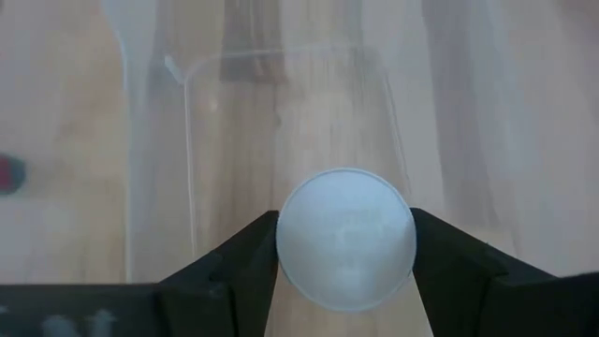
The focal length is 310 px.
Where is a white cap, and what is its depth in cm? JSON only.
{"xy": [346, 229], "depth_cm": 9.4}
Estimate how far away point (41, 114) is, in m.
0.17
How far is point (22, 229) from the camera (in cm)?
15.7
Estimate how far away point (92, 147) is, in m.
0.17
